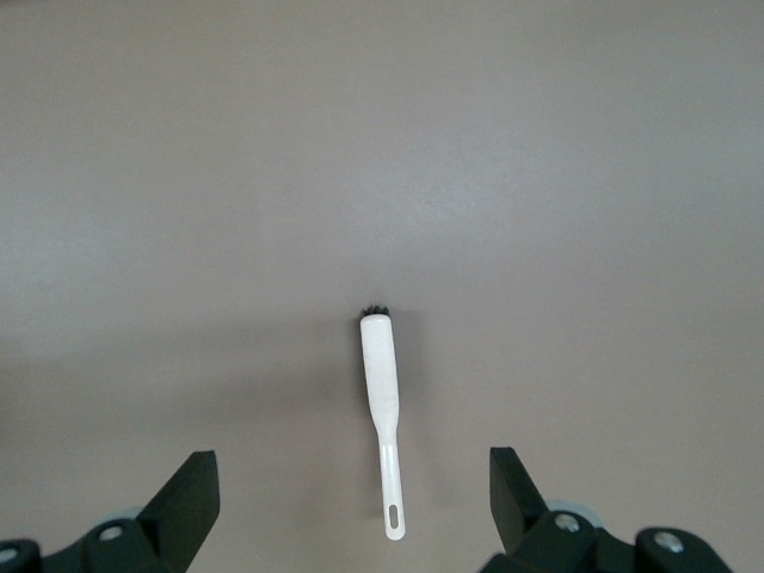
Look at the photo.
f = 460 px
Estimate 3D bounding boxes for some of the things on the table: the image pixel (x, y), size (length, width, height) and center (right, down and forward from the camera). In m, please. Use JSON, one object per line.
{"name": "white brush", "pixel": [379, 358], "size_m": [0.285, 0.038, 0.068], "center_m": [0.006, 0.169, 0.597]}

